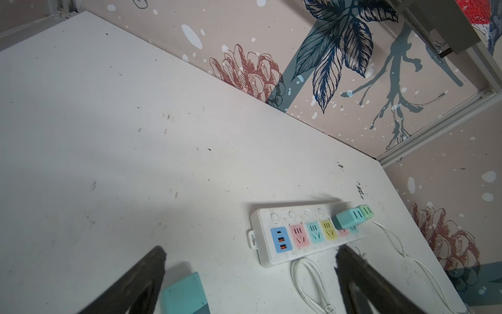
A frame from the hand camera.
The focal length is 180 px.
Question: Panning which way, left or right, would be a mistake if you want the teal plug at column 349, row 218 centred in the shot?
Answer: Left

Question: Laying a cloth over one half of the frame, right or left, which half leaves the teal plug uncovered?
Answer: Left

